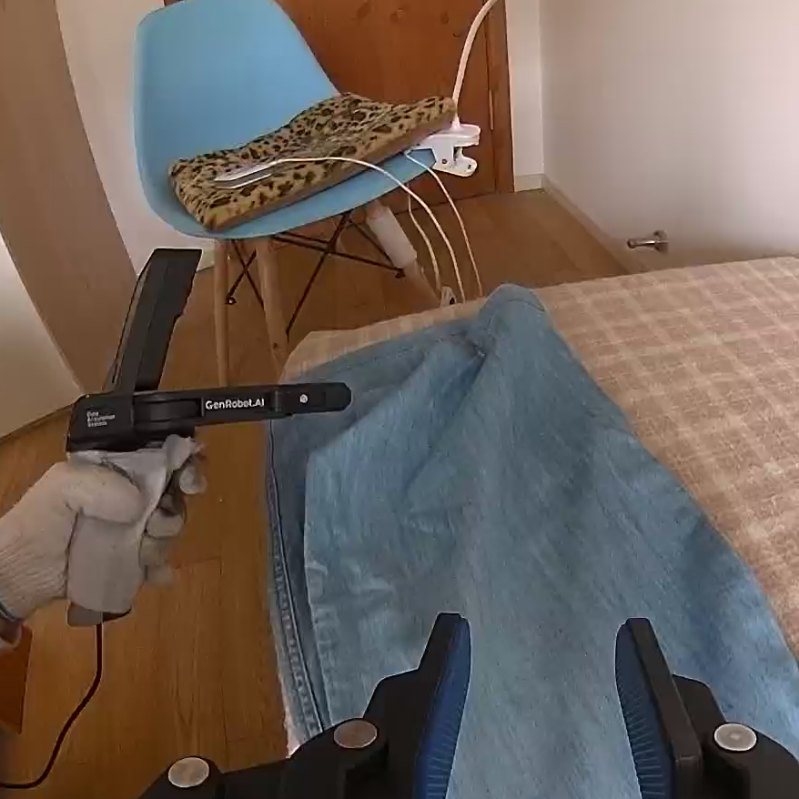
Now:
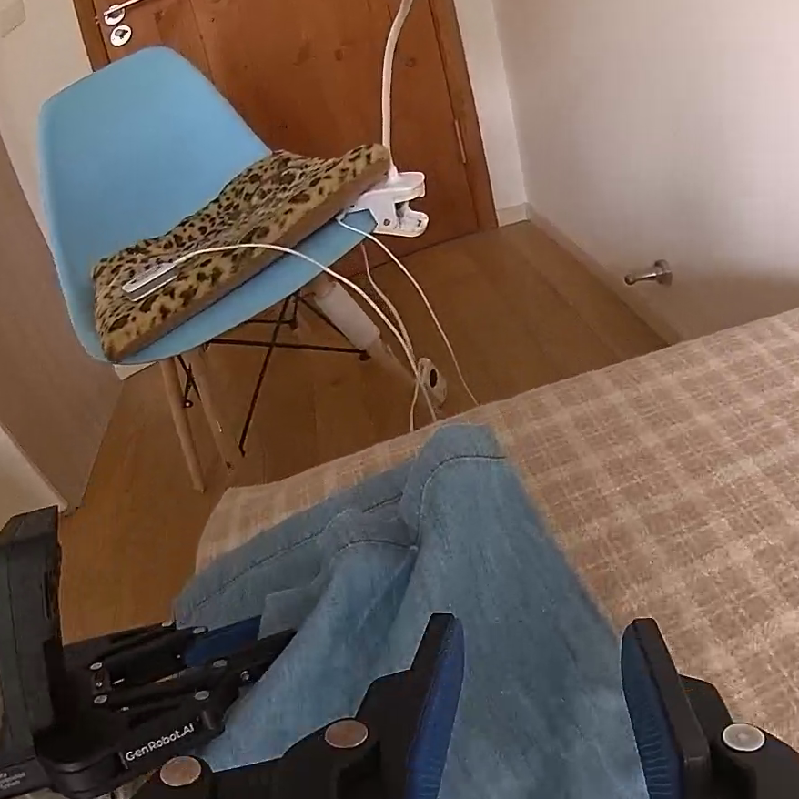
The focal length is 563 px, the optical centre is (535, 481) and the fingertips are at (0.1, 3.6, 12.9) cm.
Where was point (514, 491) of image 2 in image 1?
[551, 332]
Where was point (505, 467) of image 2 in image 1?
[545, 316]
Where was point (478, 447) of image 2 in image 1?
[528, 299]
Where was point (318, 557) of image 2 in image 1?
[400, 368]
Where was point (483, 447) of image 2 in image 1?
[532, 301]
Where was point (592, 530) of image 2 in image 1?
[604, 361]
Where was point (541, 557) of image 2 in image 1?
[570, 366]
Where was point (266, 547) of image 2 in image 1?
[352, 360]
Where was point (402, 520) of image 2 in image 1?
[471, 342]
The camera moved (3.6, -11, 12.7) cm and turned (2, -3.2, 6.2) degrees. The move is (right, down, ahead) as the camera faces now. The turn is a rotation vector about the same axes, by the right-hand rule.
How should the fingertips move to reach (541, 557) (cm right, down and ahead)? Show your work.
In image 1: (570, 366)
Lens distortion: small
With the camera's turn undone = (570, 366) rotated by (-2, 3.2, -6.2) degrees = (590, 381)
Parallax in y = 381 − 557 = -176 px
Pixels from centre = 381 − 481 = -100 px
Depth = (focal length × move down − pixels from centre × move ahead) ÷ parallax = (563 × (-11) − (-100) × 12.7) ÷ (-176) = (-6193 − (-1270)) ÷ (-176) = -4923 ÷ (-176) = 28.0 cm
Right of the camera = (x − centre x) × depth ÷ focal length = (541 − 535) × 28.0 ÷ 563 = 0.3 cm
Down from the camera = (y − centre y) × depth ÷ focal length = (557 − 481) × 28.0 ÷ 563 = 3.8 cm
From the fingertips = (right, down, depth) − fingertips = (0.3, 3.8, 28.0) − (0.1, 3.6, 12.9) = (0.2, 0.2, 15.1) cm
Would the fingertips close on that exact spot? no
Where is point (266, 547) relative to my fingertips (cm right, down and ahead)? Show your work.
In image 1: (352, 360)
Lens distortion: too large to triangulate
Depth ≈ 30.9 cm
Right of the camera ≈ -16.2 cm
Down from the camera ≈ 4.0 cm
From the fingertips = (right, down, depth) − fingertips = (-16.2, 4.0, 30.9) − (0.1, 3.6, 12.9) = (-16.3, 0.4, 18.0) cm
Would the fingertips close on that exact spot? no
